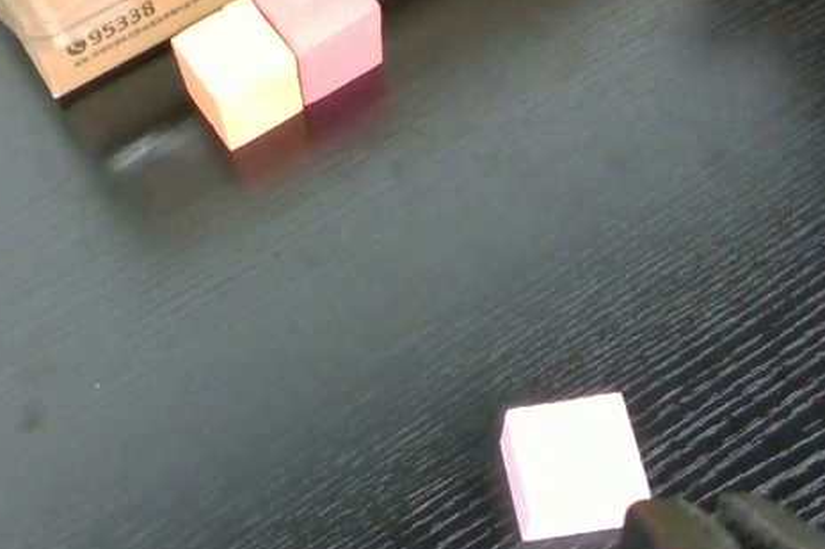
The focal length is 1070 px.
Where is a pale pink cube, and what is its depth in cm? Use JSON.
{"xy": [573, 468], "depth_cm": 33.6}
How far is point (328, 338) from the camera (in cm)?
39.4
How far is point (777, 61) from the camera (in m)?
0.42
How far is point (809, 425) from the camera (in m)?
0.36
